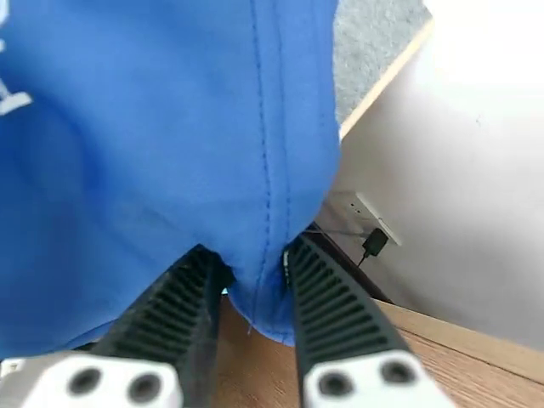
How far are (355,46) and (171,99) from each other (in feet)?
0.955

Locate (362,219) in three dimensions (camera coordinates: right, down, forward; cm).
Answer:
(20.6, 4.8, 83.8)

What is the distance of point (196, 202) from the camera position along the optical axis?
133 millimetres

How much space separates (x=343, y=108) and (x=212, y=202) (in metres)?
0.266

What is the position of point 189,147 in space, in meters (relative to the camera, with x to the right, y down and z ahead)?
(-0.026, -0.017, 0.129)

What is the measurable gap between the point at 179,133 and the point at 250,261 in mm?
49

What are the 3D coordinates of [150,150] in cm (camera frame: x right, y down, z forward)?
(-4.1, -1.7, 13.5)

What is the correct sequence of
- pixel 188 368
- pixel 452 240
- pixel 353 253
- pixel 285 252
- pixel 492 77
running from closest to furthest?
pixel 188 368 → pixel 285 252 → pixel 492 77 → pixel 452 240 → pixel 353 253

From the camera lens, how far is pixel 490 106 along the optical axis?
1.555ft

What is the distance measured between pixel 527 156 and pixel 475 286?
1.181 feet

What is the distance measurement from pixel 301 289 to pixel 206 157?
2.11 inches

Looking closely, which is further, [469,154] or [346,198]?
[346,198]

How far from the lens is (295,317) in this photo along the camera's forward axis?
0.096 meters

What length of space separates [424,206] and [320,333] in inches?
25.67

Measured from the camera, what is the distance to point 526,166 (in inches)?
19.73

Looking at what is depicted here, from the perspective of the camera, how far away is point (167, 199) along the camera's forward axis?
13.8 cm

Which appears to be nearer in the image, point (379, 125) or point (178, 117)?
point (178, 117)

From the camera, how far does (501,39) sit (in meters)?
0.409

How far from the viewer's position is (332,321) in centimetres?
9.2

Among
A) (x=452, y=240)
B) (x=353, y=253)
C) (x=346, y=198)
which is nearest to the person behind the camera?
(x=452, y=240)

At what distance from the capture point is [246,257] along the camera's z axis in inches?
5.03

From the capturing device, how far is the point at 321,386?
7.5cm

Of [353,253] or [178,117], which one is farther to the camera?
[353,253]
